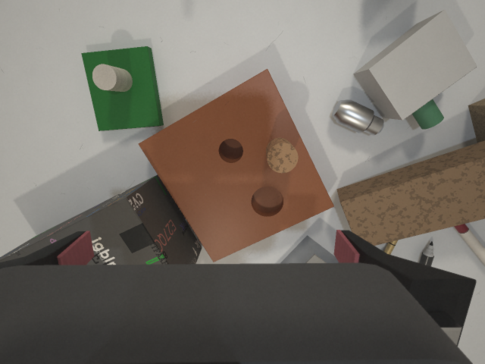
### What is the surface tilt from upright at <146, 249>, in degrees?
90

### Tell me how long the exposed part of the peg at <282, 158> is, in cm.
3.0

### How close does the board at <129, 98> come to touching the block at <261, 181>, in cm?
0.5

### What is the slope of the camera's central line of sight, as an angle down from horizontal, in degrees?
74

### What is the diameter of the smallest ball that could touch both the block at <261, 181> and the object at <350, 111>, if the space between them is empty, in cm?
3.3

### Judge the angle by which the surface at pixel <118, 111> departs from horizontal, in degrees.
0

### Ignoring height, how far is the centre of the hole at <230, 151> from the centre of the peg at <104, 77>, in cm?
11.2

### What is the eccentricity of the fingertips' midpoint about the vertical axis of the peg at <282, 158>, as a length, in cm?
4.2

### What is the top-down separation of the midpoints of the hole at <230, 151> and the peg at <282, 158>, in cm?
4.0

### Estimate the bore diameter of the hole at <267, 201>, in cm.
2.8

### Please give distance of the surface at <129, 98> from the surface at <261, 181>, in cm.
13.6

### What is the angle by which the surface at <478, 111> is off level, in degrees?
90

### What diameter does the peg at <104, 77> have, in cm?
1.9

